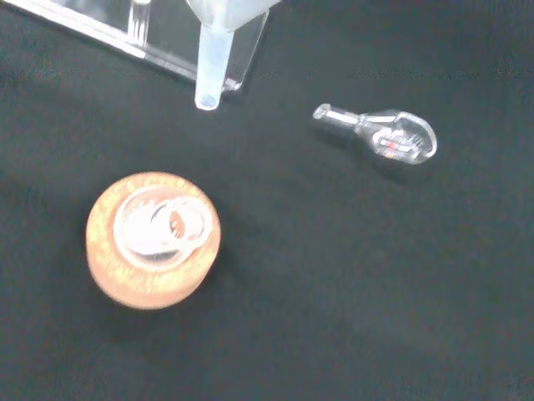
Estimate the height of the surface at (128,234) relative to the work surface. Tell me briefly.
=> Its height is 3.6 cm.
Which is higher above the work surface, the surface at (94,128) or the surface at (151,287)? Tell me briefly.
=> The surface at (151,287) is higher.
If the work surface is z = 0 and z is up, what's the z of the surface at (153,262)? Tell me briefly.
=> Its height is 3.0 cm.
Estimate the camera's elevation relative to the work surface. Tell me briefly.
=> The camera is at 32.3 cm.
